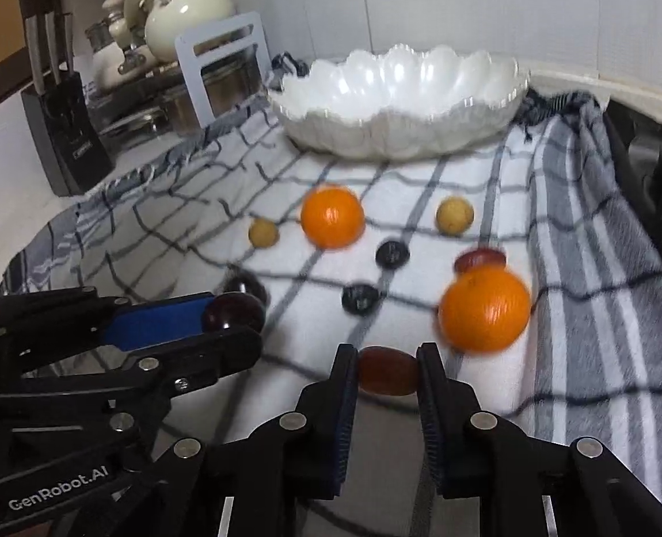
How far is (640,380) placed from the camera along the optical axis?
11.3 cm

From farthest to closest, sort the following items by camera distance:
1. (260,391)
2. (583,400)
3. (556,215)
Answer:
1. (556,215)
2. (260,391)
3. (583,400)

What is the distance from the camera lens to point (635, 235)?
0.470 ft

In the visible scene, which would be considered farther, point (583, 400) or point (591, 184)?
point (591, 184)

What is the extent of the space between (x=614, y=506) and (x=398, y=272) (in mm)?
186

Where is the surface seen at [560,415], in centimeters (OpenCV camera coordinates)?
(9.5, 6.5, 11.9)

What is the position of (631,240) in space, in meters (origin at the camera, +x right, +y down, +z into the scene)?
(0.166, -0.015, 0.145)

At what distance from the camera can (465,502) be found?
0.381 ft

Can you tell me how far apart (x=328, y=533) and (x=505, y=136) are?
1.190 ft

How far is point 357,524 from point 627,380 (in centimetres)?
13.9

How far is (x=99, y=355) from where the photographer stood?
0.222m

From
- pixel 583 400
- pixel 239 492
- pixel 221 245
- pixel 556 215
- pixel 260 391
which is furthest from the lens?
pixel 221 245

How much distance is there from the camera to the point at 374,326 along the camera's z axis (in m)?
0.196

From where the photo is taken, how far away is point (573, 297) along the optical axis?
160 millimetres

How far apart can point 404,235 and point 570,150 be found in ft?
0.657

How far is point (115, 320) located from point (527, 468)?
152mm

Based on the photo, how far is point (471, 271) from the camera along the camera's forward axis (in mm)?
164

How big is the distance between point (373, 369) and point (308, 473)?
5.9 centimetres

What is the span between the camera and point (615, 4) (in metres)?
0.242

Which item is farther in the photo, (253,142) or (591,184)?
(253,142)

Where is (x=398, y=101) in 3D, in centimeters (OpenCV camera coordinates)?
(8.2, -21.8, 42.0)

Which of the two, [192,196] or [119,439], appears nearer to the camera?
[119,439]

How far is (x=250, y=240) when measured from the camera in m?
0.266
